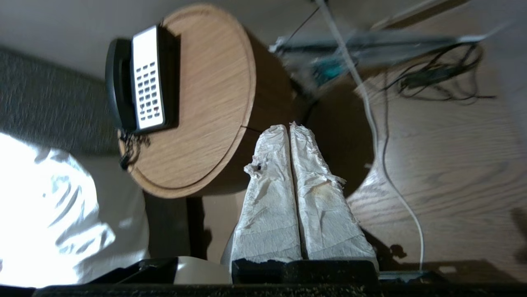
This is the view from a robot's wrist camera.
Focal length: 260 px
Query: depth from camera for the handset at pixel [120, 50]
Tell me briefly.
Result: From the lens, the handset at pixel [120, 50] is about 54.7cm away.
